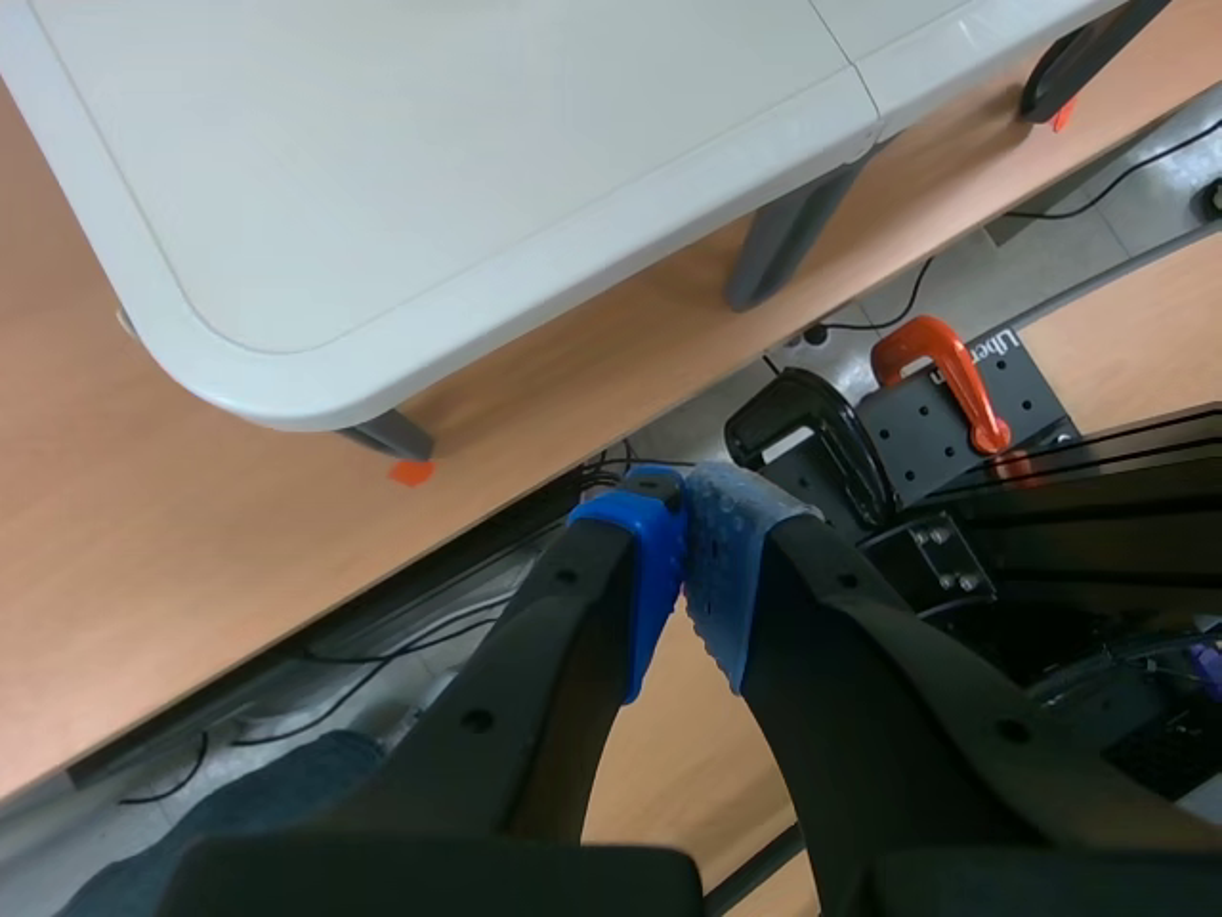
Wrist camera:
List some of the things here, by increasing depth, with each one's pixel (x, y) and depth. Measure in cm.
1. white plastic folding table: [312, 214]; 26.0 cm
2. orange clamp: [932, 339]; 46.9 cm

